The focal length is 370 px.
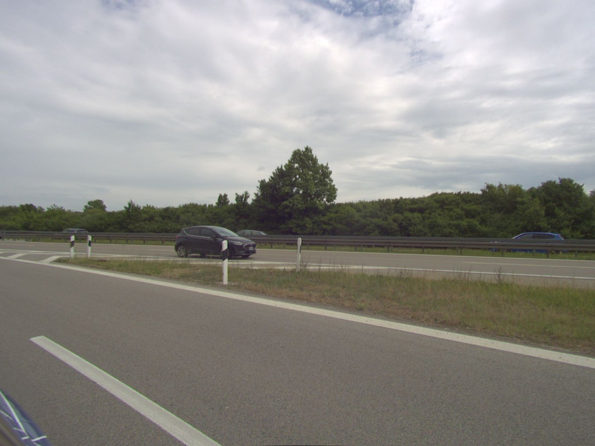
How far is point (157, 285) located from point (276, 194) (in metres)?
38.8

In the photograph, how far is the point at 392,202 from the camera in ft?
145

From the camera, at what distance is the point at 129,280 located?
10399mm

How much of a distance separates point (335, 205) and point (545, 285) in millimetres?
41439

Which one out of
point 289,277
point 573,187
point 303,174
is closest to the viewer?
point 289,277

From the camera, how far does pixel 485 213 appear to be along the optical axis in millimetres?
38767

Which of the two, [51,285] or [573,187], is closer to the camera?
[51,285]

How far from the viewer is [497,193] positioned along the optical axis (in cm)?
3935

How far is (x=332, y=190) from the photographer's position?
47551mm

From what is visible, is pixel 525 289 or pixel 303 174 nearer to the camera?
pixel 525 289

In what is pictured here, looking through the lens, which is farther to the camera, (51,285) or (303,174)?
(303,174)

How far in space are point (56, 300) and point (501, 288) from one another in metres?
9.61

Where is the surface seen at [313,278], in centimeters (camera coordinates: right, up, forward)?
(44, -146, 1012)

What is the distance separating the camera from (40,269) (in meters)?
13.4

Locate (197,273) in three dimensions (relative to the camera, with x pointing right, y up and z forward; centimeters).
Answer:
(-309, -150, 1148)

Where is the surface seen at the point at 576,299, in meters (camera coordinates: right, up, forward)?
(5.49, -1.46, 7.21)

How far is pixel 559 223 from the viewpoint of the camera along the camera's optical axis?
33.6 meters

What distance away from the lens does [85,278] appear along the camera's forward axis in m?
11.0

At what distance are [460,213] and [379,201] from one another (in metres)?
10.4

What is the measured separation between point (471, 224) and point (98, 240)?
3646cm

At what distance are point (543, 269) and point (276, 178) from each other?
3664 cm

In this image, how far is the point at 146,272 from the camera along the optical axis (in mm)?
11261

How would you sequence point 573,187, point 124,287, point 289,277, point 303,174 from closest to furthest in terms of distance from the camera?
point 124,287
point 289,277
point 573,187
point 303,174
